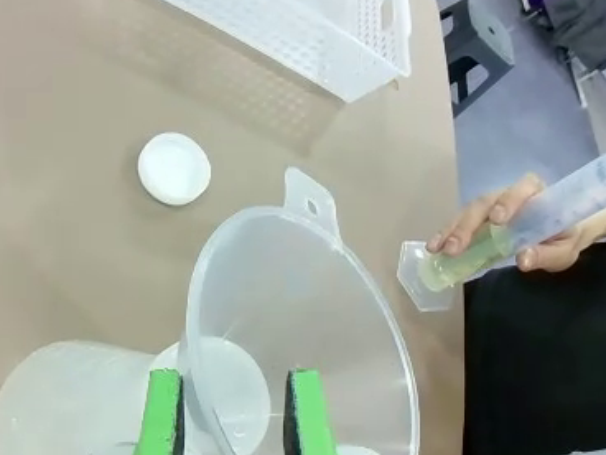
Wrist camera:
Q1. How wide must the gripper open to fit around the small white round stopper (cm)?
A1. 5 centimeters.

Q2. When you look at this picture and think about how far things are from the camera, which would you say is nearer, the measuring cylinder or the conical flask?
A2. The conical flask.

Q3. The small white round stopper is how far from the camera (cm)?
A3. 42 centimeters.

